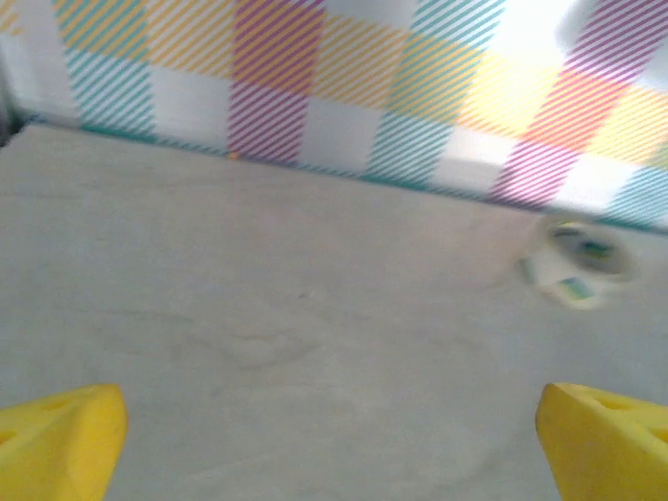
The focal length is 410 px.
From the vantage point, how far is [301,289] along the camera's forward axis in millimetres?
363

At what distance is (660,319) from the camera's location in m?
0.435

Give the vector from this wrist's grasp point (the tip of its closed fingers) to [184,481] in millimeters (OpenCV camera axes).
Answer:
(-86, 100, 146)

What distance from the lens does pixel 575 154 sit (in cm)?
51.6

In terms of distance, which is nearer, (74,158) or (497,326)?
(497,326)

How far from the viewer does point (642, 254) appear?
1.716 ft

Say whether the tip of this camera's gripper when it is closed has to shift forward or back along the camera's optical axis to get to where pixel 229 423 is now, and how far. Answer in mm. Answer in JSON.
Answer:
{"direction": "forward", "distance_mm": 176}

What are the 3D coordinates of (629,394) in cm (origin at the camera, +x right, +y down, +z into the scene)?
(26.4, 12.4, 35.5)

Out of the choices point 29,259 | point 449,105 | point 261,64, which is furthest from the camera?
point 449,105

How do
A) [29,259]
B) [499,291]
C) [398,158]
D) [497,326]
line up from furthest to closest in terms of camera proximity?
[398,158]
[499,291]
[497,326]
[29,259]

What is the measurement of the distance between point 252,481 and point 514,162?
470mm

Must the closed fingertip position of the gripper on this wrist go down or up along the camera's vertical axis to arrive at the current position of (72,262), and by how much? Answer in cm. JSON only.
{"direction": "up", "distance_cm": 2.6}

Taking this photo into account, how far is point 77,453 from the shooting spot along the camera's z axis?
7.7cm

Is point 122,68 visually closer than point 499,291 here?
No

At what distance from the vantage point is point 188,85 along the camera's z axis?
0.455 m

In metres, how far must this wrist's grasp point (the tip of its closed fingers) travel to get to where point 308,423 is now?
0.204

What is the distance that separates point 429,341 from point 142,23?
0.420m

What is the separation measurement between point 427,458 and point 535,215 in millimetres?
377

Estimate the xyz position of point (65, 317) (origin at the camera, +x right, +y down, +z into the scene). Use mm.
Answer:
(-192, 48, 297)

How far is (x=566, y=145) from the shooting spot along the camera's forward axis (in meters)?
0.506

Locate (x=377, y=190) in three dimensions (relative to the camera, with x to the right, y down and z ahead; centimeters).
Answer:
(6.0, -7.4, 49.7)

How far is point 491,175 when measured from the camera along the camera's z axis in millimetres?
534

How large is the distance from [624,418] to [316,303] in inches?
11.43

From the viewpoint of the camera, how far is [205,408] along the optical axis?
27.2 cm

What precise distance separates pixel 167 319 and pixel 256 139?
267mm

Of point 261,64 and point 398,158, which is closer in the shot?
point 261,64

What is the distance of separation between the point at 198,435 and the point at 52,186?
0.289 meters
